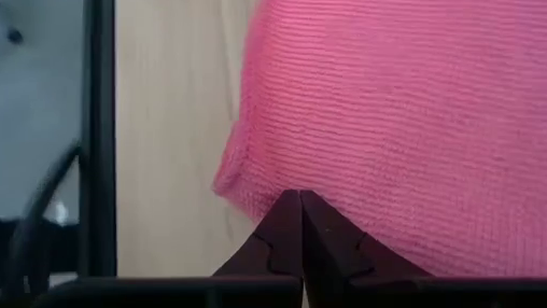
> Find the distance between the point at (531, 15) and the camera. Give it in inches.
Approximately 3.9 in
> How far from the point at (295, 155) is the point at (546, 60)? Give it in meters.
Approximately 0.075 m
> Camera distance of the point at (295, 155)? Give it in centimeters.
Approximately 11.2 cm
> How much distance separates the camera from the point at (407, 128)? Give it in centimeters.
Approximately 10.3 cm
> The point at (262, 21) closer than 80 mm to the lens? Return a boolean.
False
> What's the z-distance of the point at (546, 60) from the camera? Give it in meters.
Approximately 0.095 m
